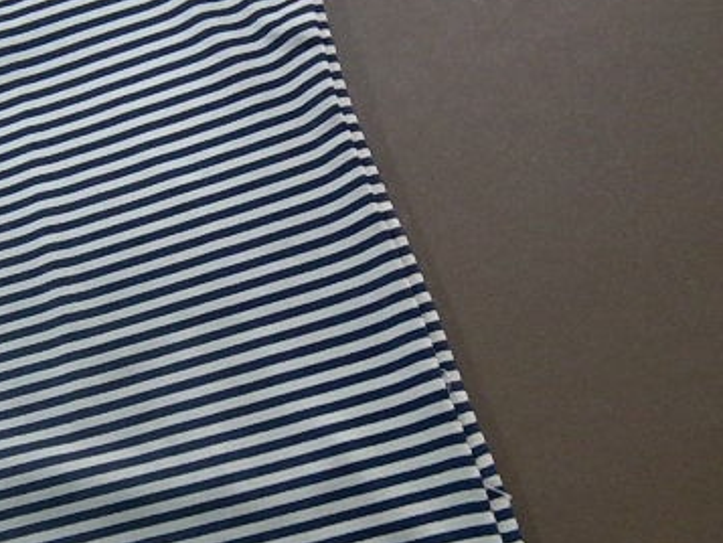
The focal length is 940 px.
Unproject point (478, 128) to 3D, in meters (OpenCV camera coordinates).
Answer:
(0.037, -0.045, 0.298)

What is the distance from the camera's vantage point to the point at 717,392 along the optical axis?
0.268 m

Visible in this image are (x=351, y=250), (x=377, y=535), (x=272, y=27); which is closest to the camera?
(x=377, y=535)

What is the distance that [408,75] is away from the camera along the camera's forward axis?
1.003 feet

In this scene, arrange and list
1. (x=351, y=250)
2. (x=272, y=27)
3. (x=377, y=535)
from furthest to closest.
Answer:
1. (x=272, y=27)
2. (x=351, y=250)
3. (x=377, y=535)

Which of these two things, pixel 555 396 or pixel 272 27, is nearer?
pixel 555 396

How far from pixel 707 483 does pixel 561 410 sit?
0.043 m

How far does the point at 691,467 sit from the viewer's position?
26.4 centimetres

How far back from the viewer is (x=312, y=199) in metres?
0.300

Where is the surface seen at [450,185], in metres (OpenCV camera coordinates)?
(0.028, -0.027, 0.295)

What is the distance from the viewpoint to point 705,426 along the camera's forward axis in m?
0.266

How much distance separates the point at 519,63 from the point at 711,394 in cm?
11.6

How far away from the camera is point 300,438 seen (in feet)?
0.919

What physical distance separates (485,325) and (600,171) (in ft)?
0.191

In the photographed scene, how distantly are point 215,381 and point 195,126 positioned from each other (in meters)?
0.087

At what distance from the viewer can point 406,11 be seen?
0.311m

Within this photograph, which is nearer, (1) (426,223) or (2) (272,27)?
(1) (426,223)

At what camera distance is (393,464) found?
273 millimetres

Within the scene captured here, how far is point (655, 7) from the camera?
0.298 meters

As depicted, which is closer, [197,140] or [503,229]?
[503,229]

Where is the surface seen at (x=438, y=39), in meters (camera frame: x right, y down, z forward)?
(0.025, -0.075, 0.307)

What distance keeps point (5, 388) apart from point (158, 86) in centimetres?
11.3

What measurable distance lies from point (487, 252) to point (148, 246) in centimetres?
10.9
